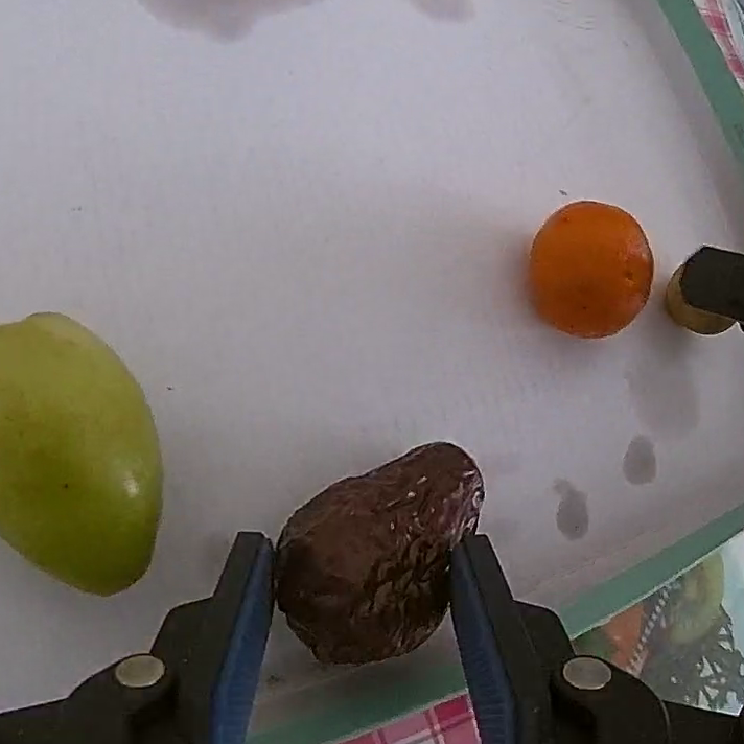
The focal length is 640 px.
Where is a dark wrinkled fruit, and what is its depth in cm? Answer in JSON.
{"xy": [364, 553], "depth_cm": 10.7}
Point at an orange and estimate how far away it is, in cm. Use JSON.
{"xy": [590, 256], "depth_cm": 15.0}
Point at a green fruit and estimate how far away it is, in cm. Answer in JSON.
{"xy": [50, 421], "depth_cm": 9.6}
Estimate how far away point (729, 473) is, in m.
0.190
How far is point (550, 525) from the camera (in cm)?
16.3
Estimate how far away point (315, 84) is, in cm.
16.4
